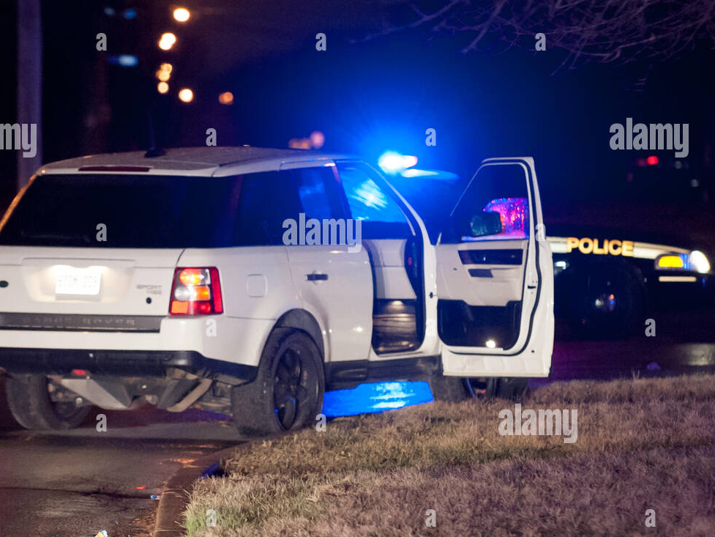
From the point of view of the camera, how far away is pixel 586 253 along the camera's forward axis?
14486 mm

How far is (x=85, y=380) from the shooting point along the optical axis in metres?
7.84

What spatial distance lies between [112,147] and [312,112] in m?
7.95

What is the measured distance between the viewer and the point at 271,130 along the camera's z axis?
3332 centimetres

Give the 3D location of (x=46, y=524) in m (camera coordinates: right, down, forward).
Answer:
(-1.60, 1.32, 6.14)

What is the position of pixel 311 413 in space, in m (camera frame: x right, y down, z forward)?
(-0.32, 1.02, 8.45)

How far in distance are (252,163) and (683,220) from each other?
26704 millimetres

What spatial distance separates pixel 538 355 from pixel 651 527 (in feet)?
10.5

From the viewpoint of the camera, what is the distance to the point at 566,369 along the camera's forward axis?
39.7 feet

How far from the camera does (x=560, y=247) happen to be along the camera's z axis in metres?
14.5

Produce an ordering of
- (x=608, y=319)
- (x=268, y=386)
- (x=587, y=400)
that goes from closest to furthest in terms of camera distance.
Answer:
(x=268, y=386) < (x=587, y=400) < (x=608, y=319)

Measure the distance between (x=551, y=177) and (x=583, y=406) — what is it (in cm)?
2853

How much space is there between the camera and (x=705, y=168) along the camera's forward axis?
3875 cm

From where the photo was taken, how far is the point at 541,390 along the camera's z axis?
985 cm

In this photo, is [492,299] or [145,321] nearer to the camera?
[145,321]

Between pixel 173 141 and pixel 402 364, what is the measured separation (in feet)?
121

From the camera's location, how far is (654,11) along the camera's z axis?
12.6m

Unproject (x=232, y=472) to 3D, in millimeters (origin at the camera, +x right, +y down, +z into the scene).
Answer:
(-719, 1174, 6893)

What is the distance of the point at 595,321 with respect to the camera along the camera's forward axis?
47.8 ft

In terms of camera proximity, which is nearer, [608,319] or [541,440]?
[541,440]

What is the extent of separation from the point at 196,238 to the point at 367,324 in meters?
1.86

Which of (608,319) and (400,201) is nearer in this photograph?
(400,201)

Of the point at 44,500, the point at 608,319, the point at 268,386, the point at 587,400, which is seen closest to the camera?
the point at 44,500
